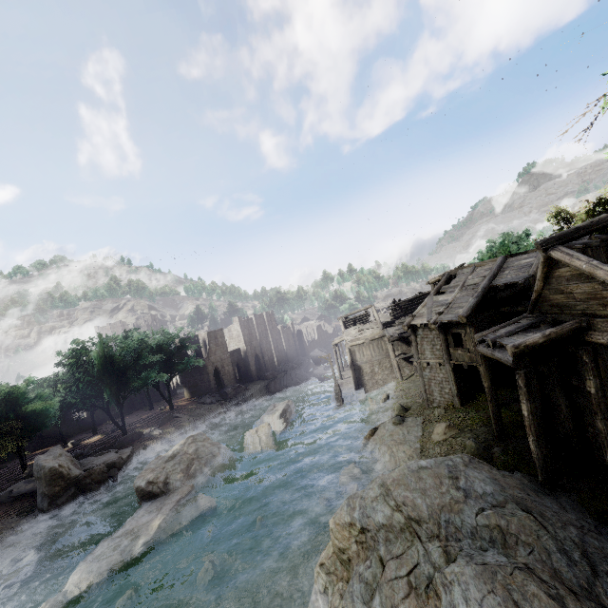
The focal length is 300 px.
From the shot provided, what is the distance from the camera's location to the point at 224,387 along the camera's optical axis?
50625mm

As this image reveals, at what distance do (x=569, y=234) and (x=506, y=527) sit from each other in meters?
8.96

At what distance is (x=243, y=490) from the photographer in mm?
21125

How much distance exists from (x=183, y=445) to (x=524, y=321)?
2435 centimetres

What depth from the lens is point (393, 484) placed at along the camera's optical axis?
10258mm

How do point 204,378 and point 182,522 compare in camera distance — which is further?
point 204,378

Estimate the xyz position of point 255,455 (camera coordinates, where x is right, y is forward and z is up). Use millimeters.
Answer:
(-4320, 26844, -13380)

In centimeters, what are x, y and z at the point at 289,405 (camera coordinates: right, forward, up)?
(-172, 3556, -1184)

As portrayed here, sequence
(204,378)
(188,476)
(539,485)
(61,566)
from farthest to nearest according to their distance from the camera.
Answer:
1. (204,378)
2. (188,476)
3. (61,566)
4. (539,485)

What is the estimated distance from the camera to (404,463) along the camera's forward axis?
16438mm

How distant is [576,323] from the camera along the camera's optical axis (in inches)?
393

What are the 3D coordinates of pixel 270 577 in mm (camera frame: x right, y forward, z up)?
(-1429, 12883, -11574)

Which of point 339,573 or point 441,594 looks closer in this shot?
point 441,594

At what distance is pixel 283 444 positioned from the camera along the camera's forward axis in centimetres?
2766

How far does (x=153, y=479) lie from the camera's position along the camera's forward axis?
2009 centimetres

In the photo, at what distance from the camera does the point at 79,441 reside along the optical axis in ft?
120

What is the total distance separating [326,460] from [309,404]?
17258mm

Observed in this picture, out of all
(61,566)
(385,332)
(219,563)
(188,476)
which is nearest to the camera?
(219,563)

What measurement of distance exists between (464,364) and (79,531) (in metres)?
26.8

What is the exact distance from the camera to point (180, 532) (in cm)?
1736

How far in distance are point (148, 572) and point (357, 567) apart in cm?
1248

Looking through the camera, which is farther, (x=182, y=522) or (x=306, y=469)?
(x=306, y=469)

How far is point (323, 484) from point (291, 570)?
6070 mm
